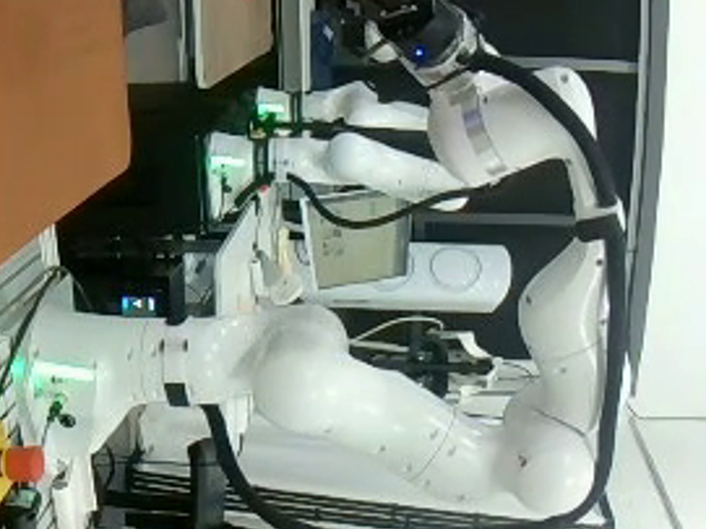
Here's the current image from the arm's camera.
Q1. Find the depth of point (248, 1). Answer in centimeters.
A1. Around 253.9 centimeters.

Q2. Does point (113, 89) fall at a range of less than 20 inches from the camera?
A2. No.

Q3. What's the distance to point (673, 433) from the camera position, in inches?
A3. Around 178.9 inches.

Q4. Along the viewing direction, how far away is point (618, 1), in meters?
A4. Around 4.166 meters.

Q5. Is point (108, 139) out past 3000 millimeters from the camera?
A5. No.

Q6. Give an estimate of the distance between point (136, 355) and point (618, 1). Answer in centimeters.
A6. Around 364.8 centimeters.

